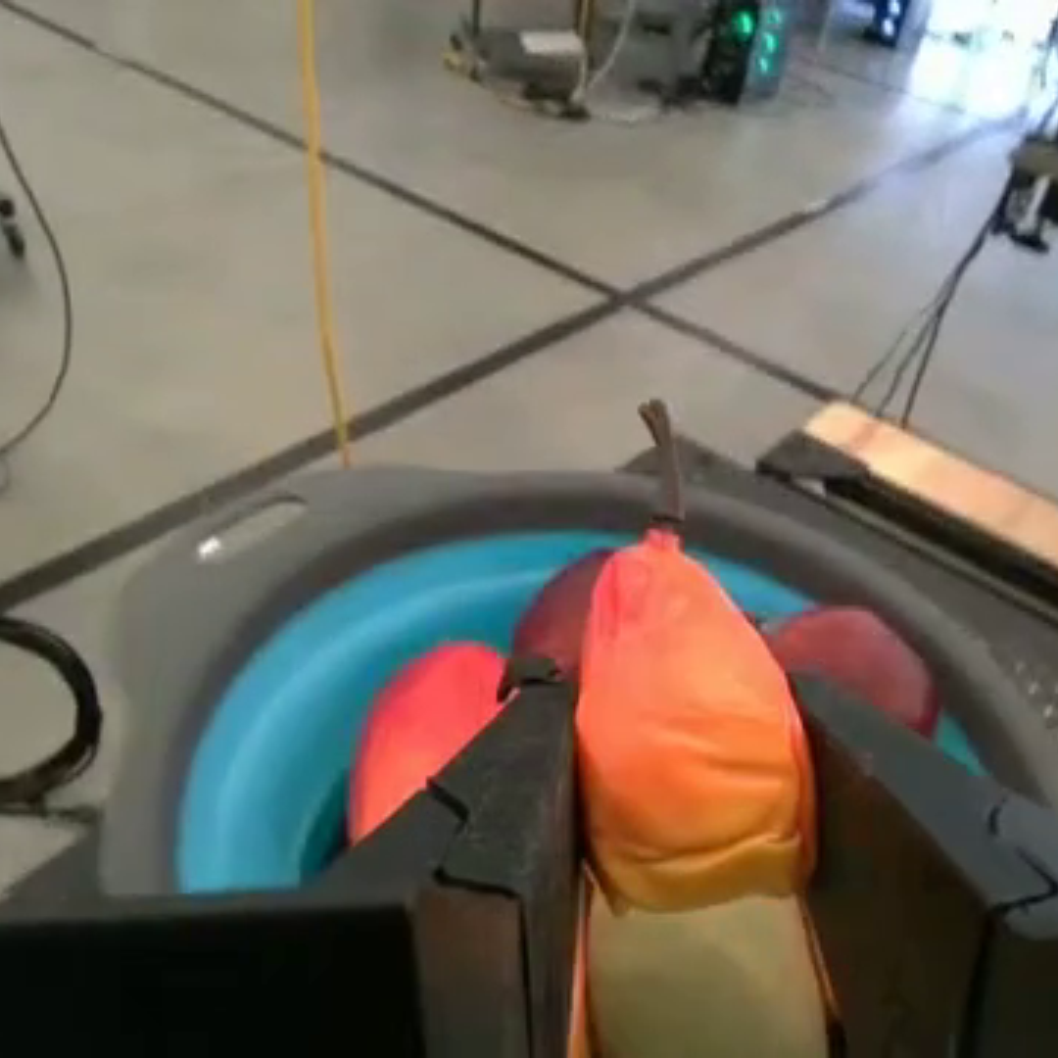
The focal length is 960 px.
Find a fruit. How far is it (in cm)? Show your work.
Position in the image: (436, 703)
Edges: (351, 788), (493, 647)
Size in the image = sqrt((493 - 351)**2 + (788 - 647)**2) = 200 px
Actual size ~ 4.8 cm
Depth = focal length * actual size / size in the image = 960 * 4.8 / 200 = 23.0 cm
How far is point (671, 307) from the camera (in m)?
2.82
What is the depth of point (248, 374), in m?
2.23
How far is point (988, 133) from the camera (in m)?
4.90
